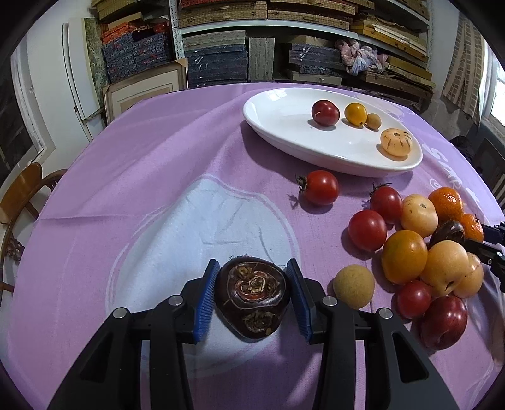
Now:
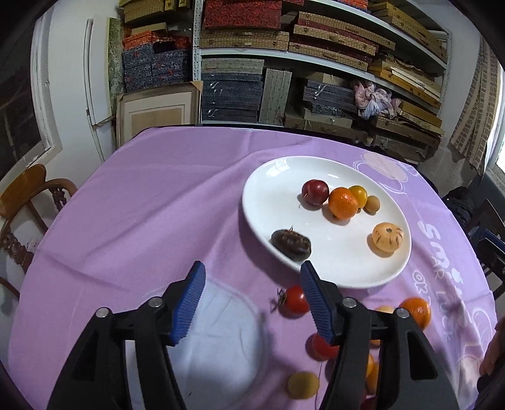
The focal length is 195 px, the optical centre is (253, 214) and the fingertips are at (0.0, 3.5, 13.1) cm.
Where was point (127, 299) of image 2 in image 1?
[126, 224]
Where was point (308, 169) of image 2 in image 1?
[307, 97]
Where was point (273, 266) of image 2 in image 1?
[285, 166]
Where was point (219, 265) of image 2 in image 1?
[227, 172]
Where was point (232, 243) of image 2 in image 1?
[238, 152]
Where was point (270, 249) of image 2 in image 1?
[282, 147]
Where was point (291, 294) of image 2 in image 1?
[312, 178]
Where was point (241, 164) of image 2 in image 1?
[238, 100]
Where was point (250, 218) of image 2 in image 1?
[257, 124]
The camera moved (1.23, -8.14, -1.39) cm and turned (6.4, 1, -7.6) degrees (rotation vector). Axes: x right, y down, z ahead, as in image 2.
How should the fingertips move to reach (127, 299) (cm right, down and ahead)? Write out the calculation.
In image 1: (126, 224)
Lens distortion: too large to triangulate
Depth ≈ 16.7 cm
Right of the camera ≈ -13.9 cm
Down from the camera ≈ 9.3 cm
Offset = (right, down, depth) − fingertips = (-13.9, 9.3, 16.7) − (0.0, 3.5, 13.1) = (-13.9, 5.8, 3.6) cm
Between the fingers? no
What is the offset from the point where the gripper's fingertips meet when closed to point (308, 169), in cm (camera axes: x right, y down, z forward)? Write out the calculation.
In image 1: (307, 97)
Lens distortion: too large to triangulate
Depth ≈ 33.6 cm
Right of the camera ≈ 10.0 cm
Down from the camera ≈ -8.3 cm
Offset = (right, down, depth) − fingertips = (10.0, -8.3, 33.6) − (0.0, 3.5, 13.1) = (10.0, -11.8, 20.5) cm
Between the fingers? no
